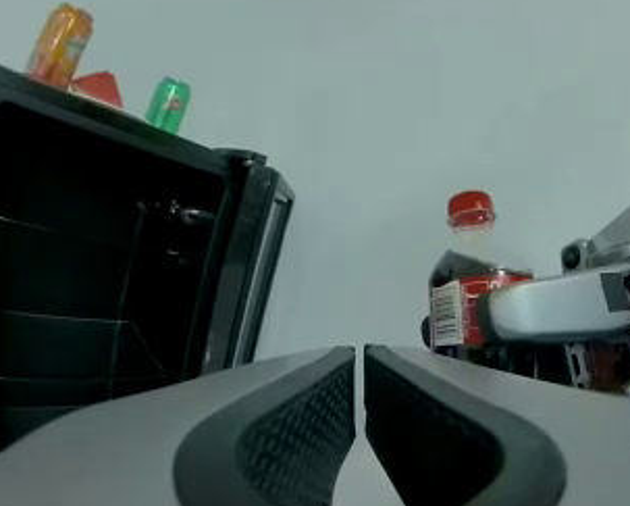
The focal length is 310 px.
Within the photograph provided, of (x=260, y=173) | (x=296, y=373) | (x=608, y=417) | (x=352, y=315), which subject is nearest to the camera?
(x=608, y=417)

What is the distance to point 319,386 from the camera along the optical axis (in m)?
0.090

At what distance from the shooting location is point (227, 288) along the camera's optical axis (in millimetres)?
452

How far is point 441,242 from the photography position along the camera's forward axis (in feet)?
1.939

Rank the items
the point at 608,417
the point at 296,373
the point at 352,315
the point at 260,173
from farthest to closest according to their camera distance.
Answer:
the point at 352,315, the point at 260,173, the point at 296,373, the point at 608,417

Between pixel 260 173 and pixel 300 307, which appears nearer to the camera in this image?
pixel 260 173

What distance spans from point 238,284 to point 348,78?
1.844 feet

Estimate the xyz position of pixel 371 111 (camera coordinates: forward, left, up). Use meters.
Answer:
(0.663, -0.125, 0.324)

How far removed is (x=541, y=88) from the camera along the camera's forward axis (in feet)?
1.562

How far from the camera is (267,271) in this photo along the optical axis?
0.782m

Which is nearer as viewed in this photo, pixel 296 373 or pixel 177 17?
pixel 296 373

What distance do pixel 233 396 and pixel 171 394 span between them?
0.051ft

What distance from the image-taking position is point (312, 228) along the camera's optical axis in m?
0.736

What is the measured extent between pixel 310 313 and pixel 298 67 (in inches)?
25.28

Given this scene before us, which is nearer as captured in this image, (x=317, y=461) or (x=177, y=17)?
(x=317, y=461)

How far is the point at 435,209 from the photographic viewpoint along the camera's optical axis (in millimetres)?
596

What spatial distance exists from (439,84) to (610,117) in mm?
369

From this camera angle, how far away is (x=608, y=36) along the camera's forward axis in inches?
15.25

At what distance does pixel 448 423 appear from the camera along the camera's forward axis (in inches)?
2.77

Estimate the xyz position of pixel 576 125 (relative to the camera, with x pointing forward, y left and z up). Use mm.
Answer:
(447, -507, 228)

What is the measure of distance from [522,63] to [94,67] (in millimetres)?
884

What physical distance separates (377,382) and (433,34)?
77.1 cm

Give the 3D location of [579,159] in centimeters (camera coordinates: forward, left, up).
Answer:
(45.1, -49.9, 15.8)
